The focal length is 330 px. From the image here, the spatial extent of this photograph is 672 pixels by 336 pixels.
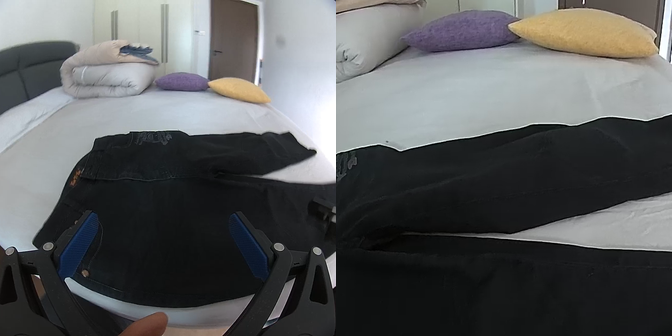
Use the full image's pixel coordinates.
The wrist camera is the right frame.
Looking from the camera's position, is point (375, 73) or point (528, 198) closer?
point (528, 198)

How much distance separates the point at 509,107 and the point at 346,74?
708 mm

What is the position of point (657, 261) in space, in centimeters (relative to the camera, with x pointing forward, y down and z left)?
(26.8, 7.9, -13.9)

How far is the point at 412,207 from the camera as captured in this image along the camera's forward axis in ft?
1.054

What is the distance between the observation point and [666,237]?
301mm

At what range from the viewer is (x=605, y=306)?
0.776 feet

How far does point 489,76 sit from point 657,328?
714 mm

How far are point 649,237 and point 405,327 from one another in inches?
9.50

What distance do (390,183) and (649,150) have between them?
343mm

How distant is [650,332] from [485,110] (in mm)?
503

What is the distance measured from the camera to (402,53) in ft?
4.081

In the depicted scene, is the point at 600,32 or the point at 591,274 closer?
the point at 591,274

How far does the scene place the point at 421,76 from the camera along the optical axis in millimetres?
889

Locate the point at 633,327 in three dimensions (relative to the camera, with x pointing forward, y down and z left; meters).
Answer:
(0.218, 0.118, -0.101)

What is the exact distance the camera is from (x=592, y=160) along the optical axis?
392 millimetres

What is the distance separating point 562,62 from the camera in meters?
0.901

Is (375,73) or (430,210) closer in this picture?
(430,210)

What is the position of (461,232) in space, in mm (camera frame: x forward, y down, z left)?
(314, 62, 41)

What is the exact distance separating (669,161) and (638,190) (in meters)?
0.091

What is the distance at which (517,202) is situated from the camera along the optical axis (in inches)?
13.26

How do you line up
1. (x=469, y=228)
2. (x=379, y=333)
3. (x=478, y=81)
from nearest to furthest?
(x=379, y=333) < (x=469, y=228) < (x=478, y=81)

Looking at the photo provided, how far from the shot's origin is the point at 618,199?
346 mm

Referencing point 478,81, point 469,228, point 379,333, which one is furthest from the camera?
point 478,81
